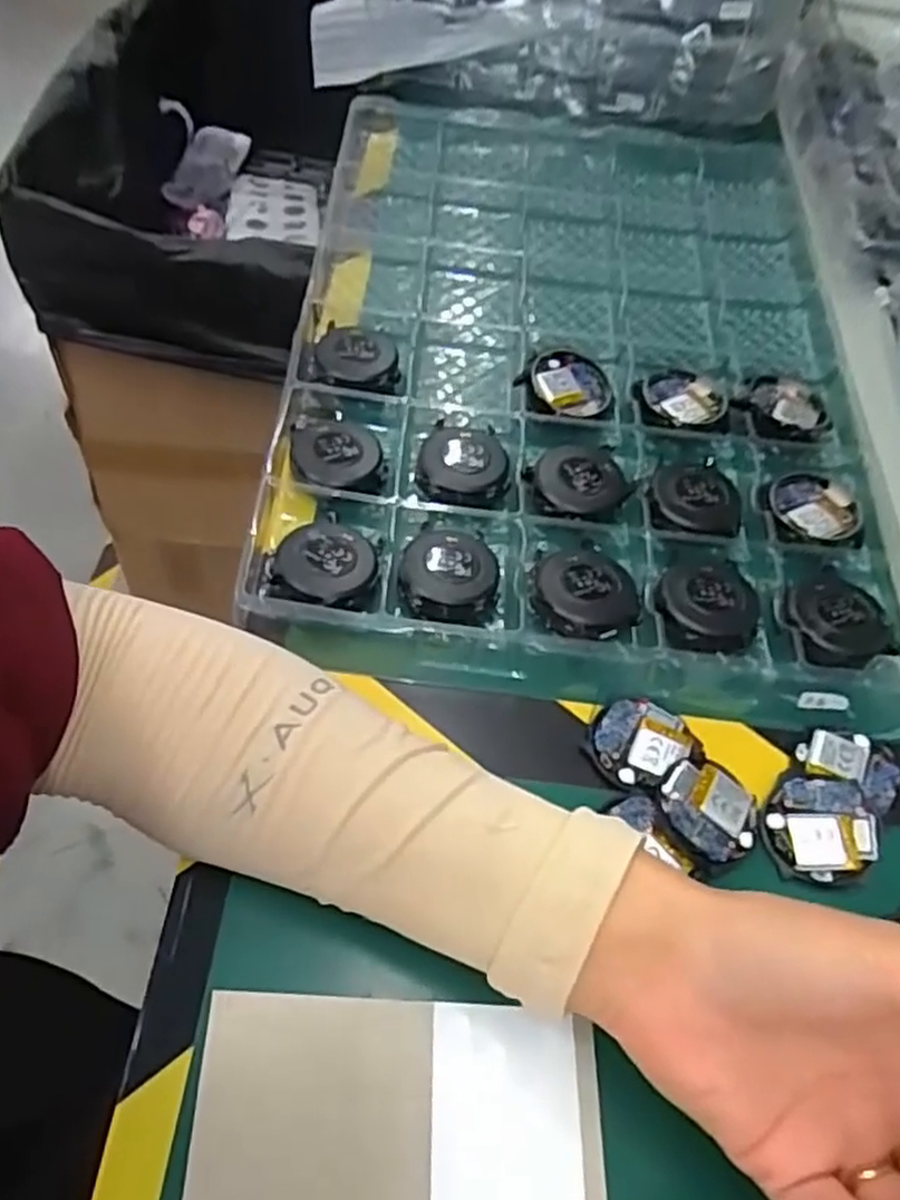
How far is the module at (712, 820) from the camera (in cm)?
30.4
